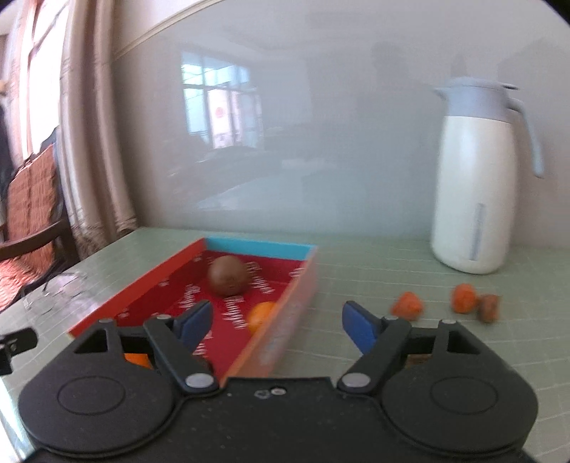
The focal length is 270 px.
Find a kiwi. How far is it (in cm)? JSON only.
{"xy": [227, 280], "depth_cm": 30.4}
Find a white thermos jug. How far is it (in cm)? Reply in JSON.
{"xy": [473, 192], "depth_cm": 26.1}
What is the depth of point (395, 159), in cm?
39.8
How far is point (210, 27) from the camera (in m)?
0.413
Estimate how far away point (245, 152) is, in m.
0.501
